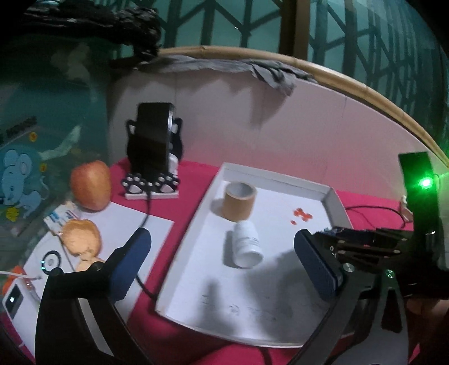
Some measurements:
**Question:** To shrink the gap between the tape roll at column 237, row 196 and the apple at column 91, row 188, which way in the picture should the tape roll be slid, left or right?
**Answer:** left

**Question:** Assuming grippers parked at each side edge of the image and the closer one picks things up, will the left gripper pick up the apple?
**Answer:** yes

